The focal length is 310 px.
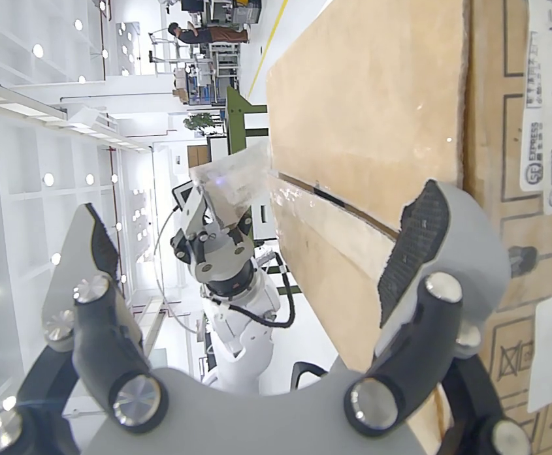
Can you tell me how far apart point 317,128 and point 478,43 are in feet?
0.385

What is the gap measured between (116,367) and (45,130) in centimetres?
684.8

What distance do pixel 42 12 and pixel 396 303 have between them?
7118mm

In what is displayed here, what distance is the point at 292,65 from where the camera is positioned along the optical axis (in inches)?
8.85

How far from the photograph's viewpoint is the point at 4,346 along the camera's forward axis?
4.465m

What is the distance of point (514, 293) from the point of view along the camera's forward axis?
0.353 ft

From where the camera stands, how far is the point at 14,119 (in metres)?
4.488

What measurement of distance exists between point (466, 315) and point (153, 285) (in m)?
7.573

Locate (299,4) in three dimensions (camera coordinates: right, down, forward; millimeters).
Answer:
(192, -1869, 2357)

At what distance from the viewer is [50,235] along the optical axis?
5.421 meters

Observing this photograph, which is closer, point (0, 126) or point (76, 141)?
point (0, 126)

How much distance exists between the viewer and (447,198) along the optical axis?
0.083 m

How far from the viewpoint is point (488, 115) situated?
8.8cm

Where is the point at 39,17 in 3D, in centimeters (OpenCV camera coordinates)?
(-405.9, -353.5, 455.4)

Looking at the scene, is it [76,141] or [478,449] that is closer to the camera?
[478,449]

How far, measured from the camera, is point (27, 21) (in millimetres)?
4215

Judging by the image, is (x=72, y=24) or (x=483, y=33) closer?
(x=483, y=33)
